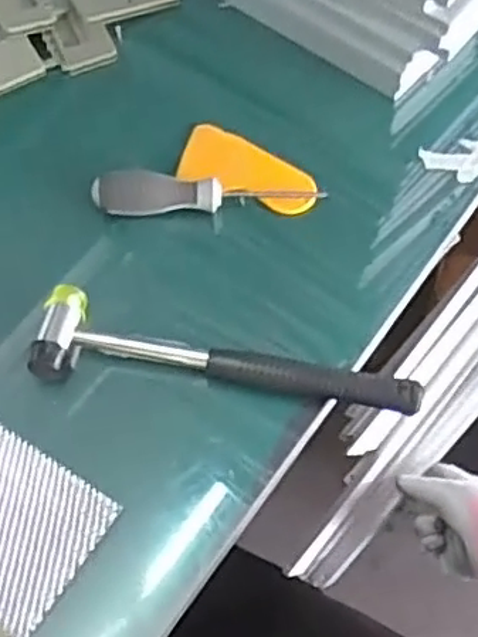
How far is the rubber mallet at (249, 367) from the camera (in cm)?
49.9
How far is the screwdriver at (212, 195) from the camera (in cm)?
55.1
